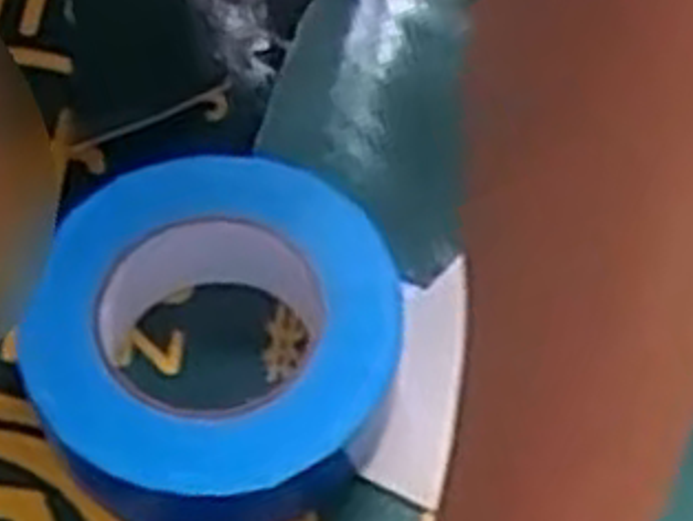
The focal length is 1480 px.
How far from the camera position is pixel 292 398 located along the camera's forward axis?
0.51 metres

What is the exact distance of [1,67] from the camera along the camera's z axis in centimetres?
63.2

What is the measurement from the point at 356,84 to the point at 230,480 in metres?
0.18

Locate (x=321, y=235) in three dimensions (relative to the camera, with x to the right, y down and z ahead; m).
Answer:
(-0.009, -0.009, 0.536)

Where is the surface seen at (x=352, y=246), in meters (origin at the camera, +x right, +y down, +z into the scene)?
(0.002, -0.005, 0.534)

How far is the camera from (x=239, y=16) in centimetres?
62.1

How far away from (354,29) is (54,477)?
8.52 inches

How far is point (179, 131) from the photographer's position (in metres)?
0.62

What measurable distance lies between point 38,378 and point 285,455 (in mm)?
91

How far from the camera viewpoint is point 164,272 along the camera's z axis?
1.901ft

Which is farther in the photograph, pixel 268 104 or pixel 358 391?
pixel 268 104

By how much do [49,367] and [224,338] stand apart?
0.266 feet

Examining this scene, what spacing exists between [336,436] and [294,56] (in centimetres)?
17.6

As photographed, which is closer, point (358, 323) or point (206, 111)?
point (358, 323)

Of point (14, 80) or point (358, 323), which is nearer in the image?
point (358, 323)

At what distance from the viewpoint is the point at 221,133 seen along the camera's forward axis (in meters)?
0.61

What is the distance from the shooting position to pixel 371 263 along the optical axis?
53.2 centimetres

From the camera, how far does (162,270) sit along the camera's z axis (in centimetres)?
58.0

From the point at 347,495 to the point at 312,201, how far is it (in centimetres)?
10.7

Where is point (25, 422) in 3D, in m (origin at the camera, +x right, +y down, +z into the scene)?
(-0.120, 0.061, 0.547)

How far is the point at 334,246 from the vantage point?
0.53 metres
